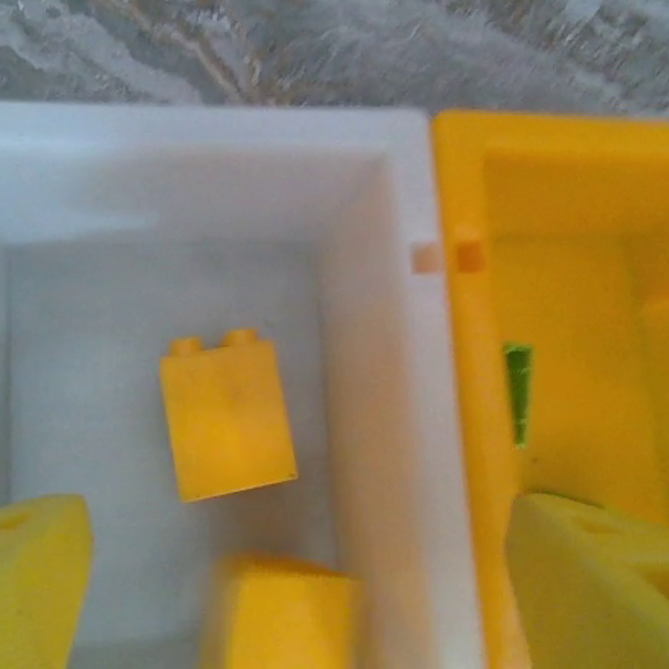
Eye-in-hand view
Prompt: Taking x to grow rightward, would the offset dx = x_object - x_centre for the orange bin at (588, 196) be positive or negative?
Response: positive

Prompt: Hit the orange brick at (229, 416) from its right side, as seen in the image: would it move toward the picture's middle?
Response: no

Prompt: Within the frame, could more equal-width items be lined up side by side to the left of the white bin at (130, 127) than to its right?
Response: no

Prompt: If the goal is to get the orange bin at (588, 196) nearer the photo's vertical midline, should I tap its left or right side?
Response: right

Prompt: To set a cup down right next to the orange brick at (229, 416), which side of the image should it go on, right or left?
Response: left

